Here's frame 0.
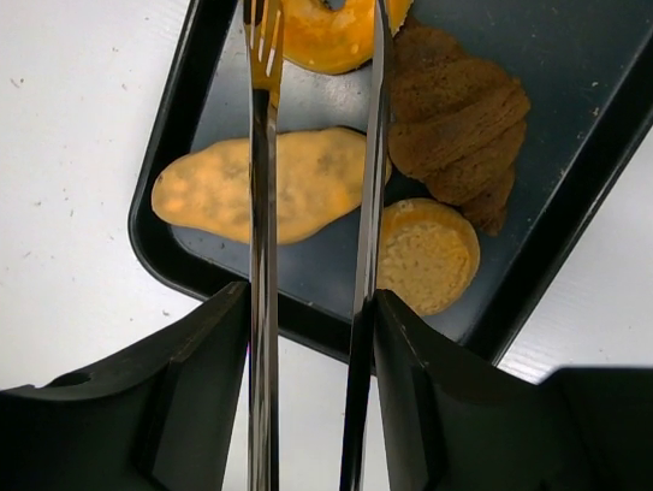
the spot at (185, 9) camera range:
26 cm
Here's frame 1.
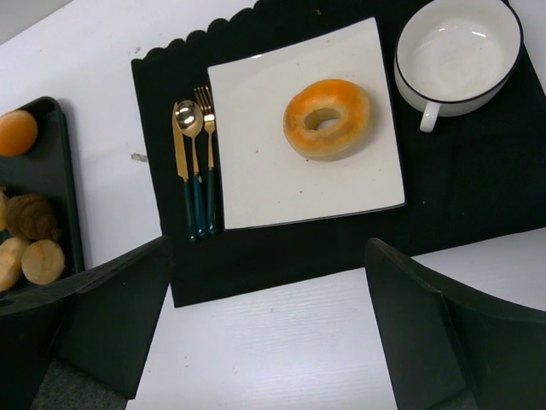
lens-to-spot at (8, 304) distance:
8 cm
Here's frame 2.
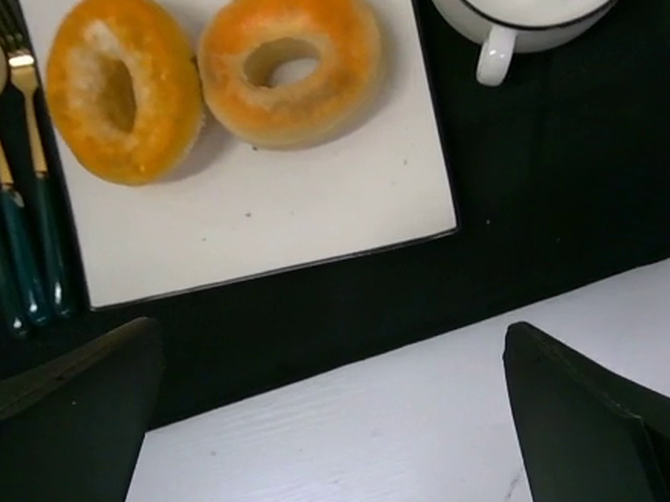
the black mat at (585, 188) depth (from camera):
32 cm
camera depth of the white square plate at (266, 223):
34 cm
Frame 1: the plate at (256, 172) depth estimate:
41 cm
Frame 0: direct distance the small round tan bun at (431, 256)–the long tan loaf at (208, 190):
12 cm
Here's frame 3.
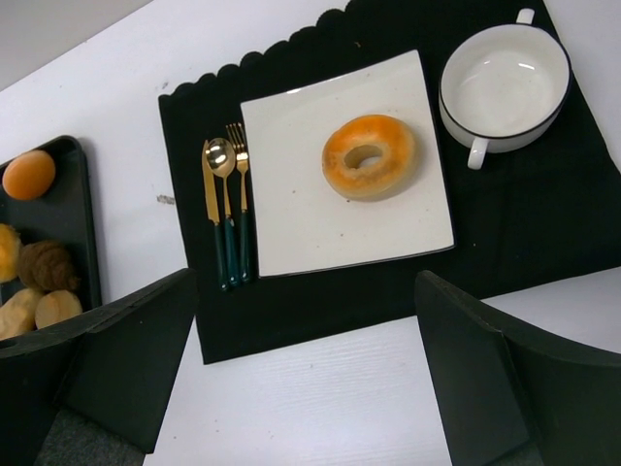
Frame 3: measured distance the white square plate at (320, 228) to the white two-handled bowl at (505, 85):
23 cm
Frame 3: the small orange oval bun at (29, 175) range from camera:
55 cm
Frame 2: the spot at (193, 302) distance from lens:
35 cm
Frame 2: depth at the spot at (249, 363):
35 cm
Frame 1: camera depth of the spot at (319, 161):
38 cm
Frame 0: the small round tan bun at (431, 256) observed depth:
25 cm
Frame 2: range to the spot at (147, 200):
34 cm
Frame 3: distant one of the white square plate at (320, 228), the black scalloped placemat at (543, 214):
the white square plate
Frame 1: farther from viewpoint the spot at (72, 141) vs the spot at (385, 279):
the spot at (72, 141)
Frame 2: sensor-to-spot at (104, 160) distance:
31 cm
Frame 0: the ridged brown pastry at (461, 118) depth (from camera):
21 cm
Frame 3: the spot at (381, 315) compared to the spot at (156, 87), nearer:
the spot at (381, 315)
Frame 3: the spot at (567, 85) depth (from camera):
32 cm
